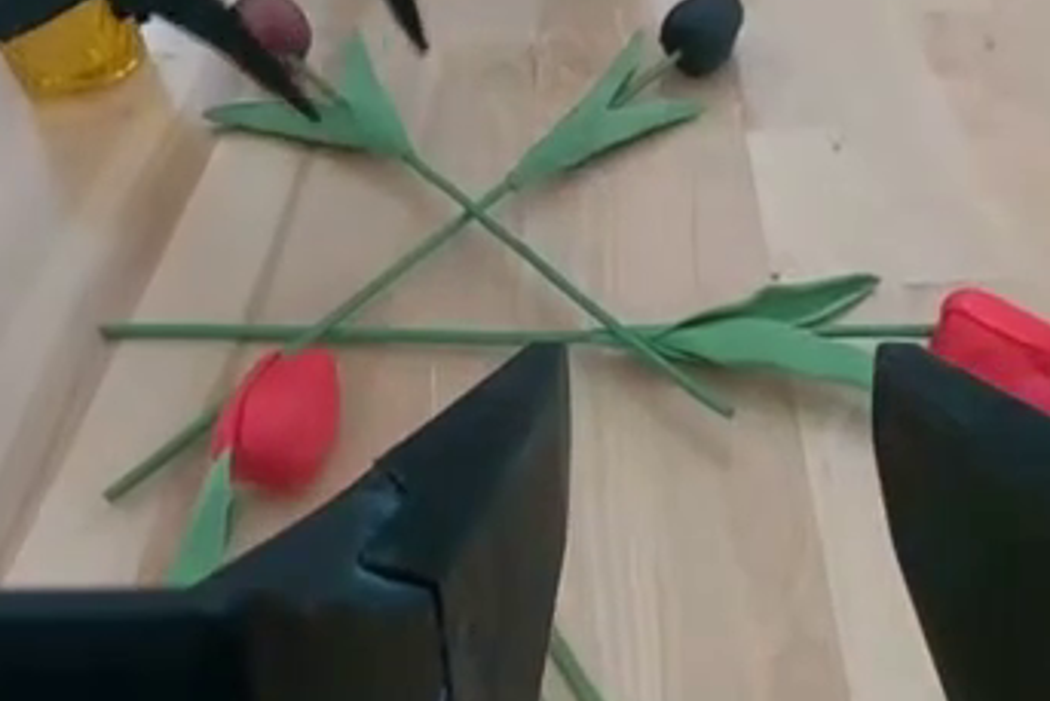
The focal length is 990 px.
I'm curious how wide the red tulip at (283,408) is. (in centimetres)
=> 3.4 centimetres
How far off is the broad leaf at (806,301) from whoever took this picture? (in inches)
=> 13.6 inches
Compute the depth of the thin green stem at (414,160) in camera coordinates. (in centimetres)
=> 41.3 centimetres
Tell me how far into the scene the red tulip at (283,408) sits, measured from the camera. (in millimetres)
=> 292 millimetres
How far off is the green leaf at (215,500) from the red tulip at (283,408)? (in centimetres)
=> 3.1 centimetres
